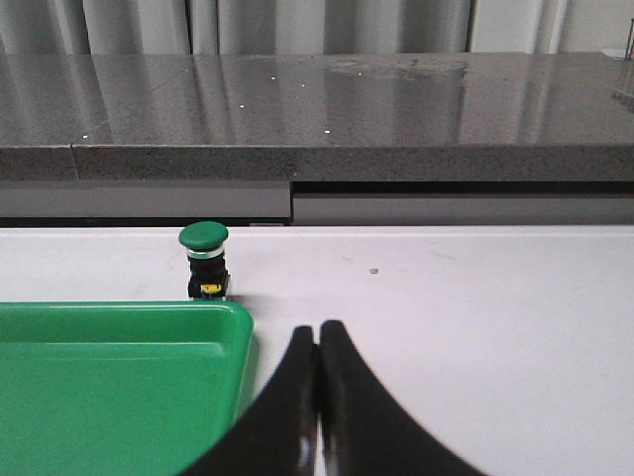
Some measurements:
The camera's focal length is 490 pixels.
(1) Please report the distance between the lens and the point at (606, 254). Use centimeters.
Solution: 49.8 centimeters
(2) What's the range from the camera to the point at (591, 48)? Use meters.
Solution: 1.042 meters
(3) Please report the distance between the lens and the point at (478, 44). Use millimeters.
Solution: 1050 millimeters
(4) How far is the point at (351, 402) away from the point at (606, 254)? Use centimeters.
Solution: 51.0 centimeters
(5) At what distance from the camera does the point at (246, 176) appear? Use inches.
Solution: 20.5 inches
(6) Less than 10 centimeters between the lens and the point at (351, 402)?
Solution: yes
